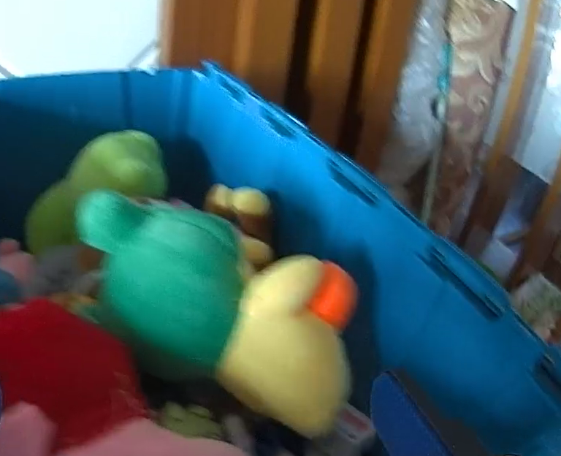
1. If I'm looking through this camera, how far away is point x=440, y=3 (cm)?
84.3 cm
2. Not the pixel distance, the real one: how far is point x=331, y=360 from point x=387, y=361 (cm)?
5.6 cm
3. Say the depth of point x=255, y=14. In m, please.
0.635 m
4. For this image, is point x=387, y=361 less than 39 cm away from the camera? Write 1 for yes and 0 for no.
1
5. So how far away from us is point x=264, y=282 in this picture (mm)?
257 mm
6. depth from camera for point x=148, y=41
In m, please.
0.709 m
